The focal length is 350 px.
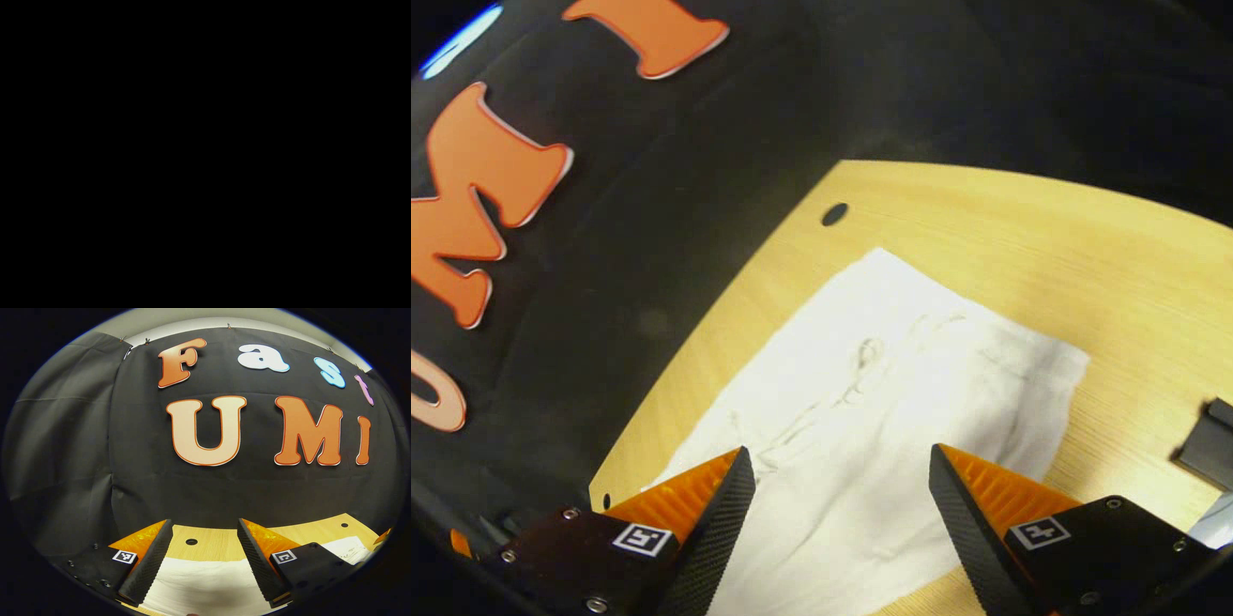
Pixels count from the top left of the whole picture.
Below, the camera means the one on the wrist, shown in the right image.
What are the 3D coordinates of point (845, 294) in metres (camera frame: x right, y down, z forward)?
(0.028, -0.018, 0.403)

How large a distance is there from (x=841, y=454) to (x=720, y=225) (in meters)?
0.50

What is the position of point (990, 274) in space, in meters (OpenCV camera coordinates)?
(0.163, -0.037, 0.303)

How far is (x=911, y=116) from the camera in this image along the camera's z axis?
0.64 meters

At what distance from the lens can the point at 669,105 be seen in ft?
1.44

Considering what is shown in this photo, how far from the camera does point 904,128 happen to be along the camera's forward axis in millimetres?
653

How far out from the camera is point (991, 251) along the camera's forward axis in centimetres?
31.6

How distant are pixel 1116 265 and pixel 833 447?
31.8cm

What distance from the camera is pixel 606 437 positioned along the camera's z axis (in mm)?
626

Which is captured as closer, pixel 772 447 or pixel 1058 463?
pixel 1058 463

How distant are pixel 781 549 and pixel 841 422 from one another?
15.8cm

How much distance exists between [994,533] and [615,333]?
66.8 cm

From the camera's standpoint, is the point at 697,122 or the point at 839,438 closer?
the point at 839,438

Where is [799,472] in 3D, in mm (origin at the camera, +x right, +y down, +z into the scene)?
(-22, 176, 289)

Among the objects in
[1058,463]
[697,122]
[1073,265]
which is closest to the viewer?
[1058,463]

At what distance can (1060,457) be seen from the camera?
173 mm

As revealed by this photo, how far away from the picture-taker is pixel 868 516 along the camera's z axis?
22.4 centimetres

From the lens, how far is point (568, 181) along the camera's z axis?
40.9 cm

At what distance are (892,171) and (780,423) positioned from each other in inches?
18.96

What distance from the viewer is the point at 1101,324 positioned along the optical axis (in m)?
0.20

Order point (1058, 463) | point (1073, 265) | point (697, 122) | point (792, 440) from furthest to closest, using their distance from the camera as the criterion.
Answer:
point (697, 122), point (792, 440), point (1073, 265), point (1058, 463)

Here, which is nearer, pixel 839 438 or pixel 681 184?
pixel 839 438

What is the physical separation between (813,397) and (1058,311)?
250mm
